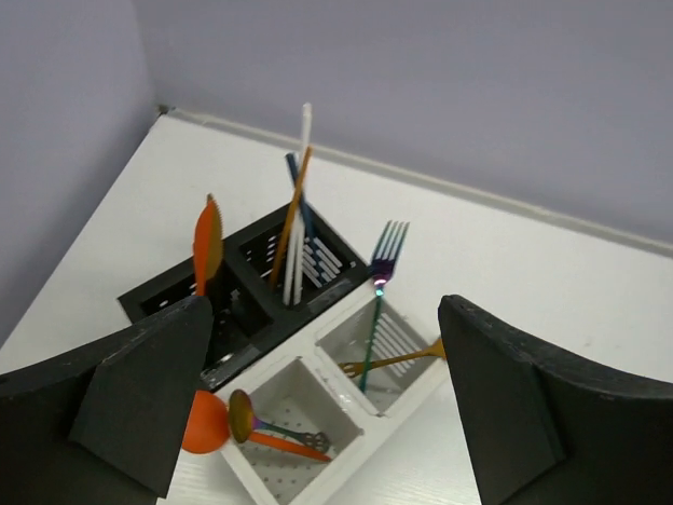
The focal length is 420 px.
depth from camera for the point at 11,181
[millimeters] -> Approximately 412 millimeters.
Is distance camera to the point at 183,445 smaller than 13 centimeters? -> No.
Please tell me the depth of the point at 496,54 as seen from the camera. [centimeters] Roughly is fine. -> Approximately 50 centimeters.
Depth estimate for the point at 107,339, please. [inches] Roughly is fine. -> Approximately 4 inches.
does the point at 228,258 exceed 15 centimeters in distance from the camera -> Yes.
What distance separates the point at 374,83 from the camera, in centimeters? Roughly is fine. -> Approximately 57 centimeters.
